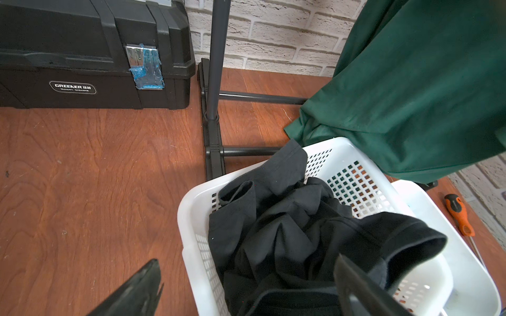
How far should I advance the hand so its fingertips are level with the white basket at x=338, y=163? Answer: 0.267 meters.
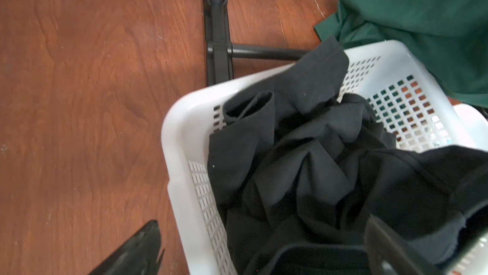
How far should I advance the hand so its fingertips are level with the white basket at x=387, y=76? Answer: 0.245 meters.
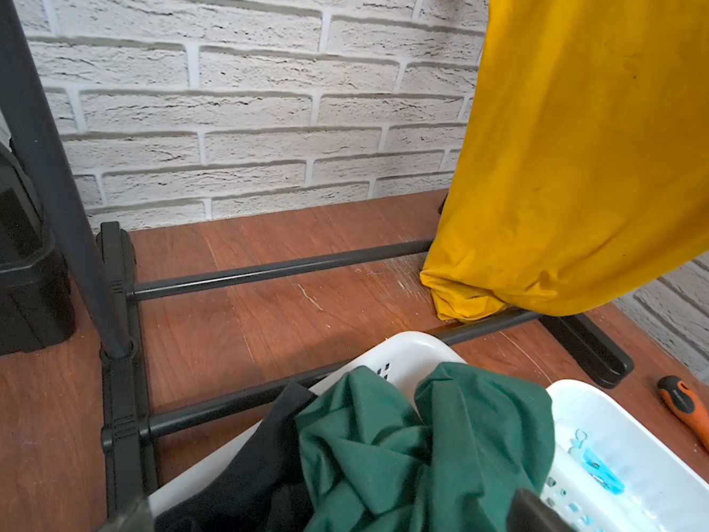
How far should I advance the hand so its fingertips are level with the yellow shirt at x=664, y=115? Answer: 0.271 meters.
